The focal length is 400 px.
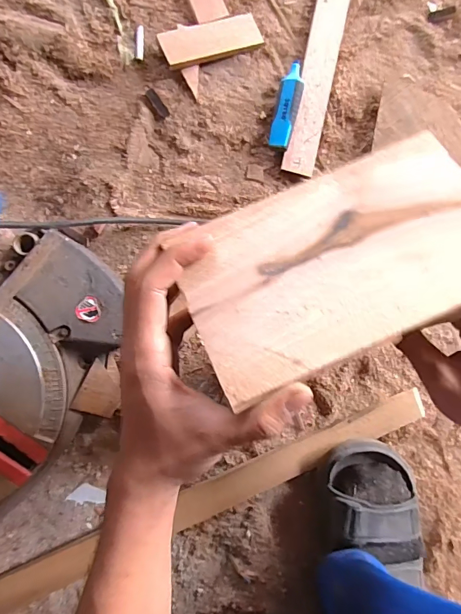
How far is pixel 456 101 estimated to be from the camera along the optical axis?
500 millimetres

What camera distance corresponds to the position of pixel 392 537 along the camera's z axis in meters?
0.429

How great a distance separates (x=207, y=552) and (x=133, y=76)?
549 mm

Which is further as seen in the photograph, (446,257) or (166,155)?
(166,155)

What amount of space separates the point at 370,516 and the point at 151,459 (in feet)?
0.986

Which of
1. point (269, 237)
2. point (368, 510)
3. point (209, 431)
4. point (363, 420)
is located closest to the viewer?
point (209, 431)

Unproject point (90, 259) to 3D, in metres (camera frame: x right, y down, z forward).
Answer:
(-0.140, -0.048, 0.403)

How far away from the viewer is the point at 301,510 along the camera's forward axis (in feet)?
1.544

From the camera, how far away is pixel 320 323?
221 mm

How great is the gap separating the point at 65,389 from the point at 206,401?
0.777 feet

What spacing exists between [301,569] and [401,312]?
39.2 cm

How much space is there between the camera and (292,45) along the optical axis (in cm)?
46.9

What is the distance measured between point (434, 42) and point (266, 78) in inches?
8.88

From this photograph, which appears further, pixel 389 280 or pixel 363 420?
pixel 363 420

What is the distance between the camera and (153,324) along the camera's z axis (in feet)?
0.758

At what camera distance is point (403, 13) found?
49.8 cm

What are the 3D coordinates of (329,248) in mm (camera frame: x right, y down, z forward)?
(59, -35, 239)

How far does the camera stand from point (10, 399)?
39.1 centimetres

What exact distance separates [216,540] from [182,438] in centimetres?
31.1

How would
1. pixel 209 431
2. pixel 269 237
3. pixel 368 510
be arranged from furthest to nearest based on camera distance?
1. pixel 368 510
2. pixel 269 237
3. pixel 209 431

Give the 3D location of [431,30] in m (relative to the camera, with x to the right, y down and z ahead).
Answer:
(0.250, -0.344, 0.500)

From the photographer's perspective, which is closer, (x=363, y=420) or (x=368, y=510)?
(x=368, y=510)

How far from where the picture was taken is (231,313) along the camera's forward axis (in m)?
0.229
